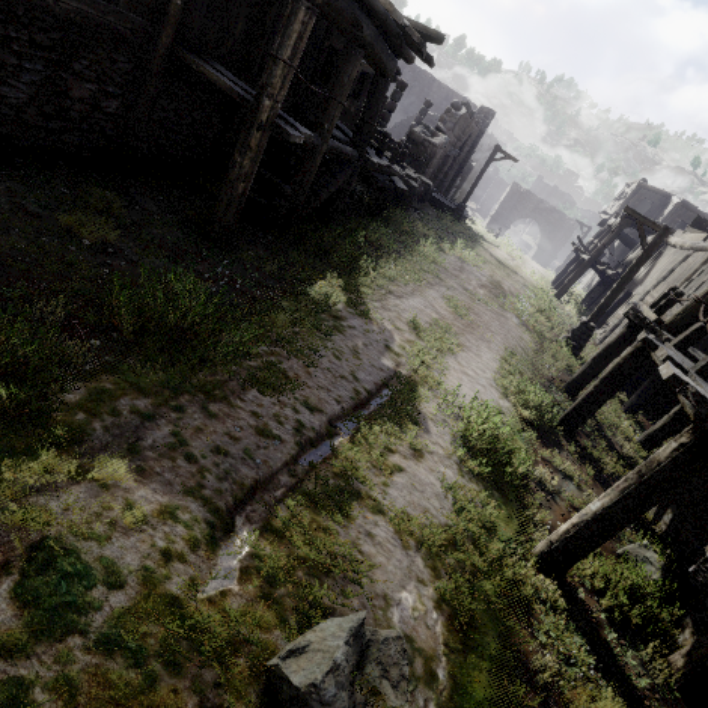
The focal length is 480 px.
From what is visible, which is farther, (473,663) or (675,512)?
(675,512)

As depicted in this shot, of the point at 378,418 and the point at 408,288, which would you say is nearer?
the point at 378,418

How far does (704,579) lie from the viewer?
250 cm

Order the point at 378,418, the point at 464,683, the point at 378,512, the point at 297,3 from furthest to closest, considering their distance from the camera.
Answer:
the point at 297,3, the point at 378,418, the point at 378,512, the point at 464,683

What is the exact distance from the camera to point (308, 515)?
4.62 m

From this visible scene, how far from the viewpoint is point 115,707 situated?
2.83m

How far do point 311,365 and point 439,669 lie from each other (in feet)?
13.3

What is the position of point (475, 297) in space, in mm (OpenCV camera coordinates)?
(3857, -1754, 14859)

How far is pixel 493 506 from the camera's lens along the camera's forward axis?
622cm

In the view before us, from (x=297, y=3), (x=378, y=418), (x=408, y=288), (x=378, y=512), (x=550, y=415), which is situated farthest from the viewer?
(x=408, y=288)

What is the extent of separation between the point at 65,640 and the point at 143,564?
2.10 ft

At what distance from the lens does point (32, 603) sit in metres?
3.08

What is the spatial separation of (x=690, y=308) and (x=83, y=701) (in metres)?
9.81

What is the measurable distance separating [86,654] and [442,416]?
5.40 meters

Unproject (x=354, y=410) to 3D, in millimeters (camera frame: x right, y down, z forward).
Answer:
(38, 771, 6507)

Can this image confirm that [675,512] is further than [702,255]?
No

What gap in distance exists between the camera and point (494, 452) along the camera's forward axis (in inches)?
288

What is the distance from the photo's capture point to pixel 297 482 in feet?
16.2

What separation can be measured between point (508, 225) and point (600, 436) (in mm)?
39586

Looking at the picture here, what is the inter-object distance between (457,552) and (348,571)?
1.39m

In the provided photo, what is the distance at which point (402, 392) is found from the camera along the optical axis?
7485 millimetres

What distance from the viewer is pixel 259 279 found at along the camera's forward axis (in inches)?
344

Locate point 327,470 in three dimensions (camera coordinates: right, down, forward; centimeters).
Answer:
(-26, 126, 519)
